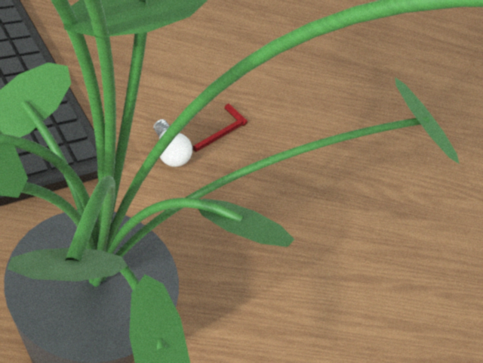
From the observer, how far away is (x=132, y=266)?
33.1cm

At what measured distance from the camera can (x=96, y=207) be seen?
170 mm

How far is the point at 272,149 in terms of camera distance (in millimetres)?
528

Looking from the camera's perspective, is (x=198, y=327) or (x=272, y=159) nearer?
(x=272, y=159)

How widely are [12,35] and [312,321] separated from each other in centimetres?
32.6

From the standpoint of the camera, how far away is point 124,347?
0.993 feet

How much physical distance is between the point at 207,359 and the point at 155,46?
297mm

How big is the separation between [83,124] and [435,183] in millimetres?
316

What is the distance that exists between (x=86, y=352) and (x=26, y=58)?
278 millimetres

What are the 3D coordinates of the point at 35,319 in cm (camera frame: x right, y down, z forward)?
(-10.0, 6.7, 29.8)

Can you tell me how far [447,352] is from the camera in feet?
1.488

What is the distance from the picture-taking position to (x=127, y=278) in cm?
25.3

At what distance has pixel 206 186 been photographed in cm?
29.0

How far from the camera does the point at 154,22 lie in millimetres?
180

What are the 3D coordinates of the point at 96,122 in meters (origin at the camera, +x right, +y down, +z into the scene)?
(-0.050, -0.021, 0.212)

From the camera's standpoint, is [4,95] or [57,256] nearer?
[57,256]

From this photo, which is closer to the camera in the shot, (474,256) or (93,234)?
(93,234)
